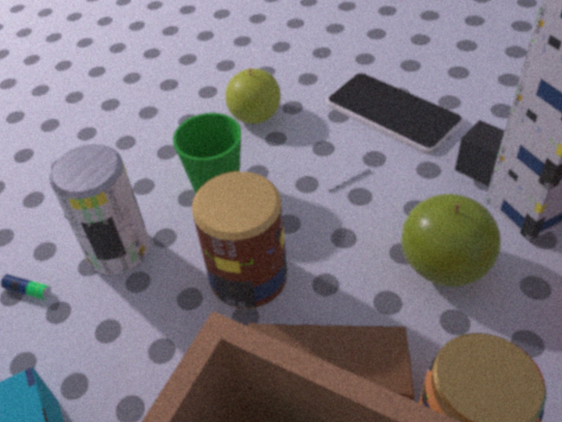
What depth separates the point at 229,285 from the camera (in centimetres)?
53.6

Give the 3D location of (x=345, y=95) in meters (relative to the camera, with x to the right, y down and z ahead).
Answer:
(0.075, -0.137, 0.737)

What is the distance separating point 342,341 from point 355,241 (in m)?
0.128

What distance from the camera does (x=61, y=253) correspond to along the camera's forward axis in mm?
617

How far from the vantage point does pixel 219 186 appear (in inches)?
20.29

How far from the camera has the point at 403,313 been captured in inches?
21.90

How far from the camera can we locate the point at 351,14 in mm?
861

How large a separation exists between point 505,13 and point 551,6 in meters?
0.408

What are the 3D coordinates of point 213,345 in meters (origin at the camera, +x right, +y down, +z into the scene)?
(-0.039, 0.077, 0.354)

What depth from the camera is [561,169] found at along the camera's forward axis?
0.530 meters

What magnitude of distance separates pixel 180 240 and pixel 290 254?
0.113m

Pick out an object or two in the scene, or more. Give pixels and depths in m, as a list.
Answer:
- block [479, 152]: 0.624 m
- battery [26, 287]: 0.575 m
- jar [487, 386]: 0.411 m
- phone [396, 112]: 0.713 m

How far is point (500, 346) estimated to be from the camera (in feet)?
1.407

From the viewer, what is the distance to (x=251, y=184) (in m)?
0.514
